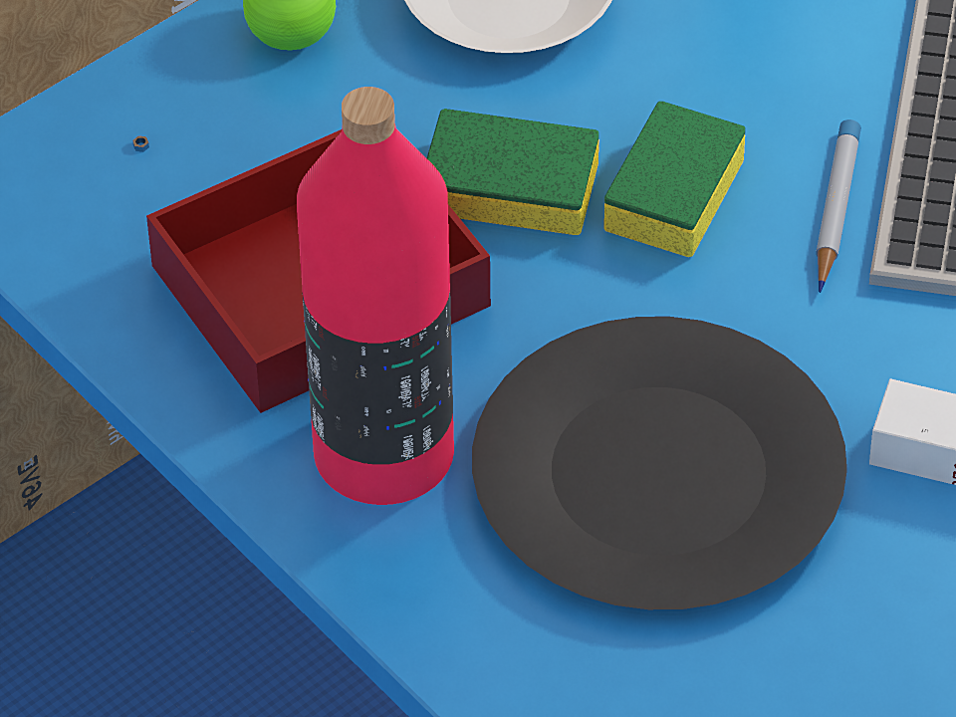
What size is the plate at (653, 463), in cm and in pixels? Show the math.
Real size ≈ 23.1 cm
Edges: (472, 463), (845, 463)
Size in the image = 845 − 472 = 373 px
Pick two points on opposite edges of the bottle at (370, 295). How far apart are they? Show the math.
Real size ≈ 8.6 cm
Edges: (303, 297), (449, 293)
Size in the image = √((449 − 303)² + (297 − 293)²) = 146 px
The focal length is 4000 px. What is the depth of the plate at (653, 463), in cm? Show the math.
Distance = focal length × real size / size in the image = 4000 × 23.1 / 373 = 247.7 cm
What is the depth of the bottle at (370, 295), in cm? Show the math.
Distance = focal length × real size / size in the image = 4000 × 8.6 / 146 = 235.6 cm
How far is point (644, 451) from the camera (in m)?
2.490
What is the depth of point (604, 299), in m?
2.576
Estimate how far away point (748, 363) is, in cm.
252.3
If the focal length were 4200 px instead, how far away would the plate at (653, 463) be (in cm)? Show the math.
Distance = focal length × real size / size in the image = 4200 × 23.1 / 373 = 260.1 cm
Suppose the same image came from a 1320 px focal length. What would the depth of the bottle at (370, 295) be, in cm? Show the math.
Distance = focal length × real size / size in the image = 1320 × 8.6 / 146 = 77.8 cm
